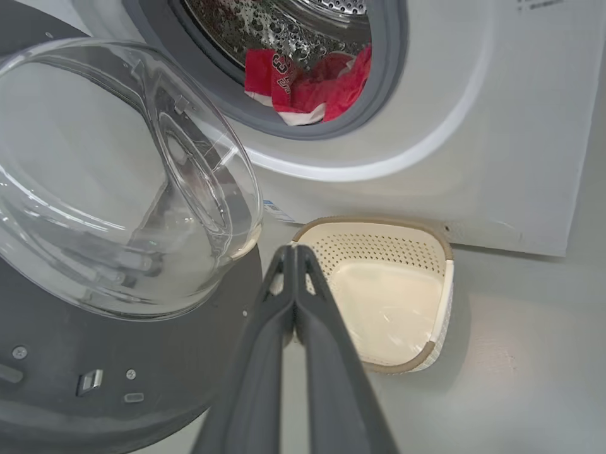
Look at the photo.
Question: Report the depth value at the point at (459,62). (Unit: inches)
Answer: It's about 10.3in away.

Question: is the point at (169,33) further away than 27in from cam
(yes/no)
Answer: no

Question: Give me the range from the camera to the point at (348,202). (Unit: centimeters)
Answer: Around 49.4cm.

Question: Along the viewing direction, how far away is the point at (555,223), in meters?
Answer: The point at (555,223) sits about 0.354m away.

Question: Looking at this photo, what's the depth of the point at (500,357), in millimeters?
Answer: I'd say 427mm.

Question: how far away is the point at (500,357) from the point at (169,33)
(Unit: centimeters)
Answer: That's roughly 60.2cm.

